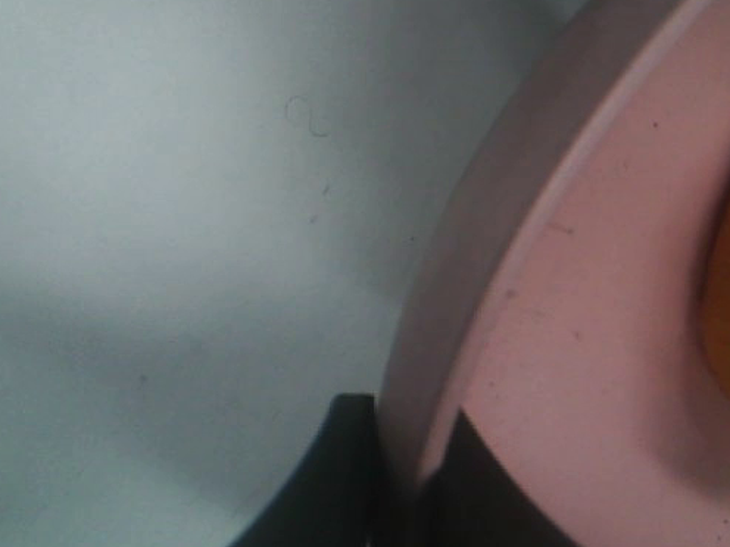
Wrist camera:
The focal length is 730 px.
Quick one: depth of the surface at (495,41)?
1. 10 inches 2. 16 inches

1

2 inches — is the surface at (565,313) closer than that to the camera?
1. No 2. Yes

1

Would you say the surface at (218,250) is behind the surface at (330,375), depth-wise, from the camera's view?
1. Yes 2. No

2

Checking: how far is the surface at (240,208) from my camera right now?
1. 8 inches 2. 12 inches

1

Depth check: is the surface at (370,537) in front of the surface at (252,469) from the camera's point of view?
1. No 2. Yes

2

